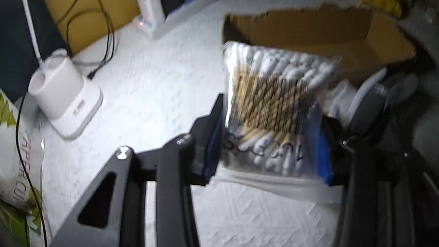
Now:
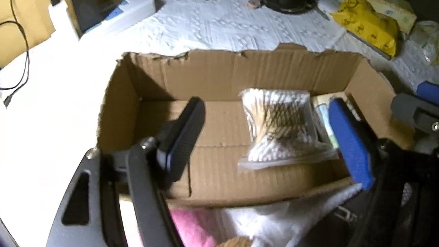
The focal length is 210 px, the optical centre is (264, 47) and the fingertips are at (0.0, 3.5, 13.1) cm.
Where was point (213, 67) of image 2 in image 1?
[284, 21]
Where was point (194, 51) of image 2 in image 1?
[272, 11]
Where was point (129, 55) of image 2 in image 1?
[229, 16]
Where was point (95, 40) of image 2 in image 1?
[177, 20]
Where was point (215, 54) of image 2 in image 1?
[285, 12]
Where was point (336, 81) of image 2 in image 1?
[359, 31]
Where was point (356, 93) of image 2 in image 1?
[374, 39]
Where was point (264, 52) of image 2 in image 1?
[313, 10]
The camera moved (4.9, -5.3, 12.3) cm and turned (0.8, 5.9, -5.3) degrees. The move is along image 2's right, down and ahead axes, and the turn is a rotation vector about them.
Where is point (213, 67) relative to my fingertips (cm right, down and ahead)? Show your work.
Same point in image 1: (284, 21)
Lens distortion: small
Corrected for the turn = (284, 21) rotated by (-0.8, -5.9, 5.3) degrees = (264, 25)
Parallax in x = 264 − 213 = 51 px
Pixels from centre = 264 − 264 = 0 px
Depth = (focal length × move right − pixels from centre × move ahead) ÷ parallax = (210 × 4.9 − 0 × 12.3) ÷ 51 = (1029 − 0) ÷ 51 = 1029 ÷ 51 = 20.2 cm
Right of the camera = (x − centre x) × depth ÷ focal length = (213 − 264) × 20.2 ÷ 210 = -4.9 cm
Down from the camera = (y − centre y) × depth ÷ focal length = (67 − 47) × 20.2 ÷ 210 = 1.9 cm
From the fingertips = (right, down, depth) − fingertips = (-4.9, 1.9, 20.2) − (0.0, 3.5, 13.1) = (-4.9, -1.6, 7.1) cm
Would the fingertips close on that exact spot? no
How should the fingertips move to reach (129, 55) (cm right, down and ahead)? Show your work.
Same point in image 1: (229, 16)
Lens distortion: too large to triangulate
Depth ≈ 16.3 cm
Right of the camera ≈ -12.4 cm
Down from the camera ≈ 0.7 cm
From the fingertips = (right, down, depth) − fingertips = (-12.4, 0.7, 16.3) − (0.0, 3.5, 13.1) = (-12.4, -2.8, 3.2) cm
Would the fingertips close on that exact spot? no
